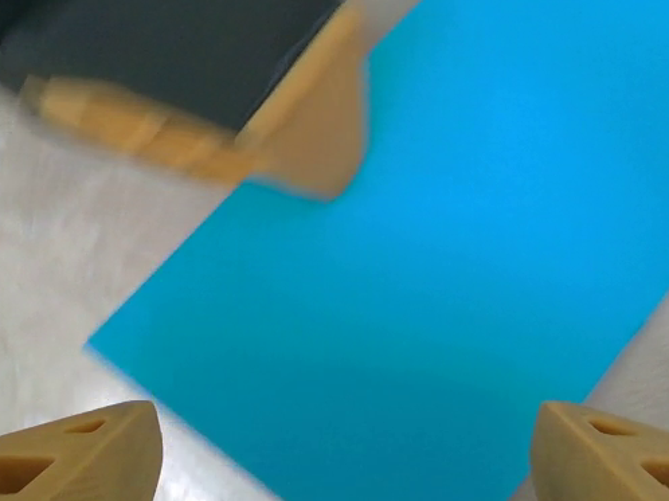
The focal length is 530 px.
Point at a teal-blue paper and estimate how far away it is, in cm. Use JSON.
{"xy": [367, 345], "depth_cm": 12.2}
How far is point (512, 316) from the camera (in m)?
0.13
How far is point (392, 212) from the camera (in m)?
0.13
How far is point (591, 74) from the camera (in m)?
0.14
